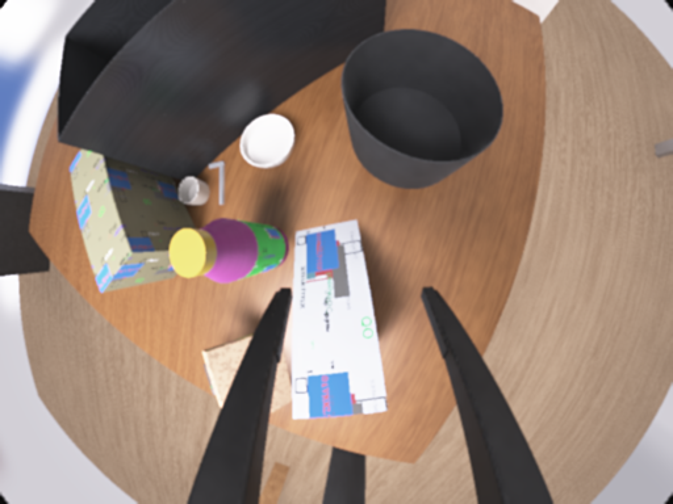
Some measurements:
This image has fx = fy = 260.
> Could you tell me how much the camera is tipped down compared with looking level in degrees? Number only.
84
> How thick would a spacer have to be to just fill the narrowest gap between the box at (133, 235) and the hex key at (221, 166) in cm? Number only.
5
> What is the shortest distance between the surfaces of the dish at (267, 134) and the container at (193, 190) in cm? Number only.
6
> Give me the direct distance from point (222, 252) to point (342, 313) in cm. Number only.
11
